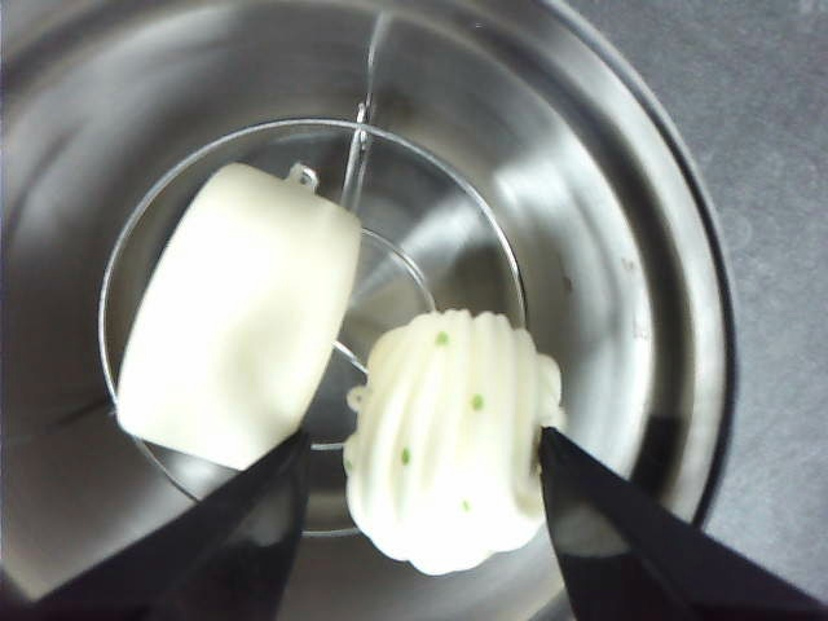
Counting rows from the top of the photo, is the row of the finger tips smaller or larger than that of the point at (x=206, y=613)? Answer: smaller
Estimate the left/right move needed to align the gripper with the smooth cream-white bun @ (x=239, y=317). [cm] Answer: left by 3.6 cm
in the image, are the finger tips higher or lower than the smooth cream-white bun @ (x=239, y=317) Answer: lower
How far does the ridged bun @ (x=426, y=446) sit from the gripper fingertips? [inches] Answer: 0.1 in
